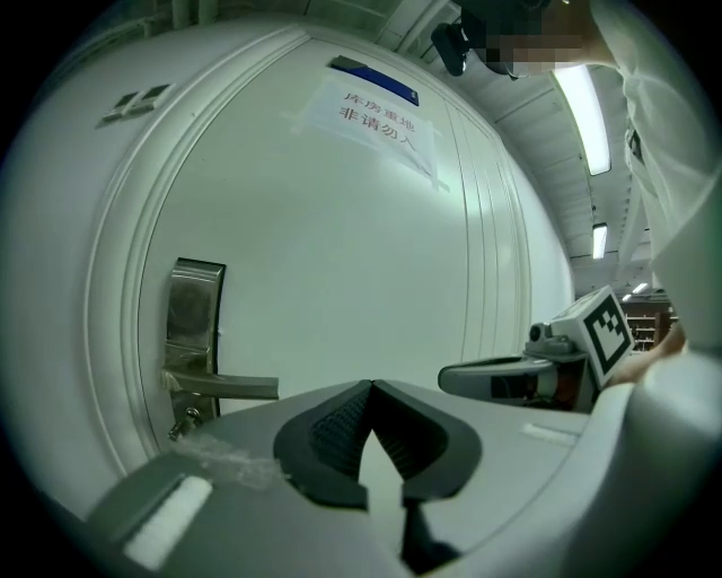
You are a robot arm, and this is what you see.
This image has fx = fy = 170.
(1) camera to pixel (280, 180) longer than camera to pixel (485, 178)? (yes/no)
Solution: No
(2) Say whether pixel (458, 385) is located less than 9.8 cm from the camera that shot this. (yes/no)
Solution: No
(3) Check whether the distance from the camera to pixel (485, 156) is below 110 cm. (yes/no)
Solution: Yes
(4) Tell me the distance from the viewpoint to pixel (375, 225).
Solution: ~26.2 cm
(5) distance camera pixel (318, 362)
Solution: ~22.1 cm
